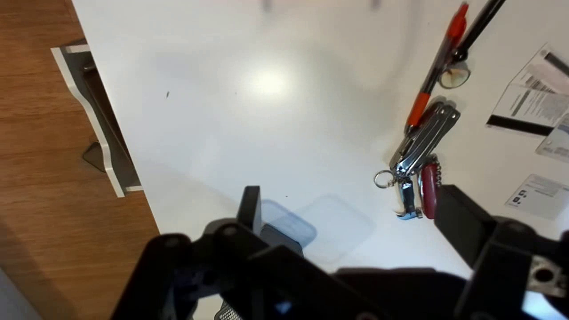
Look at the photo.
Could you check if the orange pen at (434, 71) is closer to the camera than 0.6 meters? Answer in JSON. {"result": true}
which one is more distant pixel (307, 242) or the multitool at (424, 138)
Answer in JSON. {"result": "pixel (307, 242)"}
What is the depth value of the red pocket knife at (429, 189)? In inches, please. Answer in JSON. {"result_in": 15.8}
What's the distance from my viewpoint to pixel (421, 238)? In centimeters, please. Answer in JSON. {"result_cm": 46.6}
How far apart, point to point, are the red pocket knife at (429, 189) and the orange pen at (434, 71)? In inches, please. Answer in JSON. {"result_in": 5.6}
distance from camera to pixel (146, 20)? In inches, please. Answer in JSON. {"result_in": 12.5}
